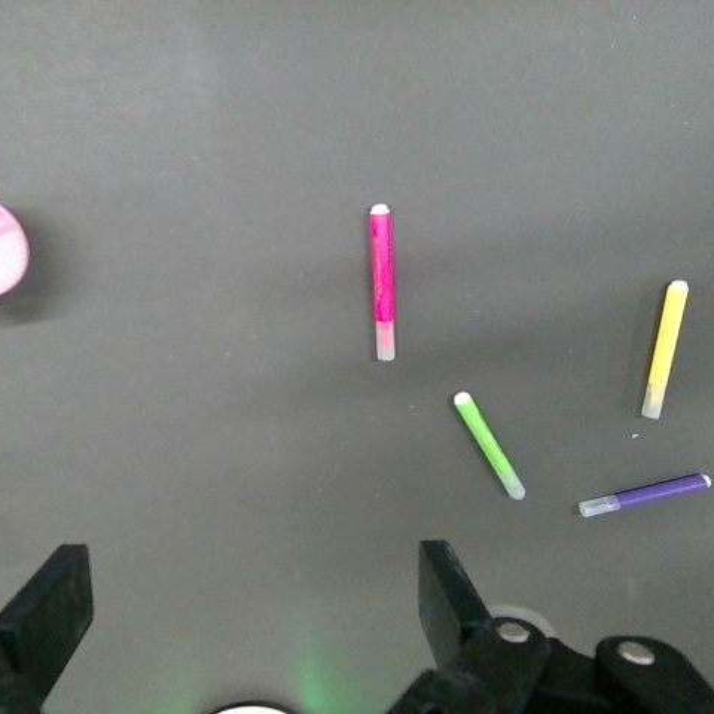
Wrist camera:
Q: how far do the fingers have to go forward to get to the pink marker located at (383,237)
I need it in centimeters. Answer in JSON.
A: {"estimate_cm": 32.0}
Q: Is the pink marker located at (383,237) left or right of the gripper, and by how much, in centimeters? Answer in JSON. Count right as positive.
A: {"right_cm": 8.3}
